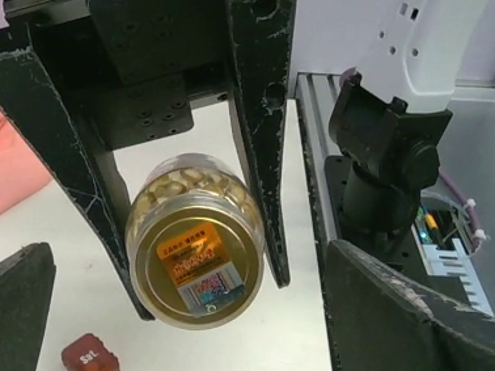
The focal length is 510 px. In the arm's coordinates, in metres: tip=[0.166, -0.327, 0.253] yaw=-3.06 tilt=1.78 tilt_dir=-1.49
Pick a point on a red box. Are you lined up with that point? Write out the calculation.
Red box: pixel (96, 369)
Where the gripper would land if lowered straight down: (187, 251)
Error right in the image ≈ -0.073 m
Error up in the image ≈ 0.096 m, ignoring height (the point only appears below the landing spot because of the viewpoint)
Image right, in the arm's axes = (cos(yaw), sin(yaw)) = (cos(-3.06), sin(-3.06)) = (-0.997, -0.082)
Image up, in the arm's axes = (-sin(yaw), cos(yaw)) = (0.082, -0.997)
Move = error right * image right + error up * image up = -0.073 * (-0.997, -0.082) + 0.096 * (0.082, -0.997) = (0.081, -0.090) m
Target = tip + move = (0.166, -0.327) + (0.081, -0.090) = (0.247, -0.417) m
Distance to move = sqrt(0.081^2 + (-0.090)^2) = 0.121 m
Lined up (within 0.02 m)? 0.121 >= 0.02, so no
